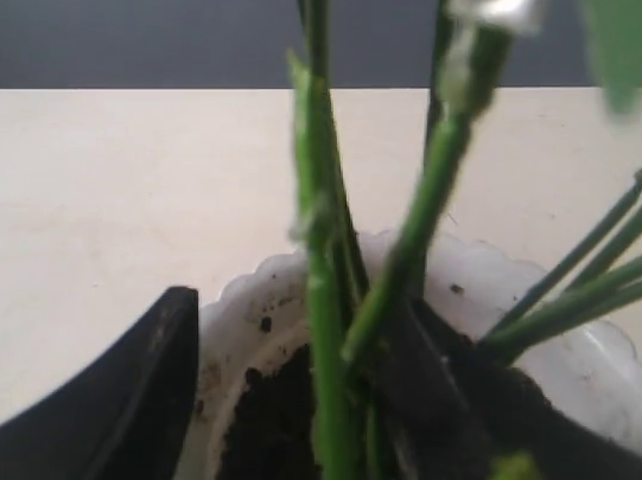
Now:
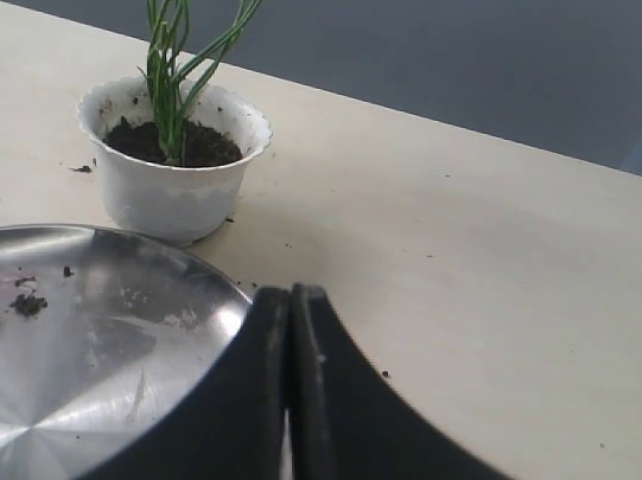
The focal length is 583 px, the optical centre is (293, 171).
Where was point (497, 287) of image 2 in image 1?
out of view
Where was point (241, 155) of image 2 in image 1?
hidden
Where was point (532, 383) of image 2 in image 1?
out of view
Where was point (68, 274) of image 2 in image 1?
out of view
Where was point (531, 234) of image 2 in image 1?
out of view
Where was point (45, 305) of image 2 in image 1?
out of view
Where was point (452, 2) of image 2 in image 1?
out of view
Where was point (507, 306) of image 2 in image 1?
out of view
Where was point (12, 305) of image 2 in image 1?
out of view
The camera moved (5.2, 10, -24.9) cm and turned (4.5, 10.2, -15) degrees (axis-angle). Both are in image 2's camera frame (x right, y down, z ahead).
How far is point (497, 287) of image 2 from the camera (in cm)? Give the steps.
In image 1: out of view, so can't triangulate
Depth by eye ~ 45.1 cm
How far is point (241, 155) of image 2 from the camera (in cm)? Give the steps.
In image 1: hidden, so can't triangulate
Depth by eye ~ 41.3 cm
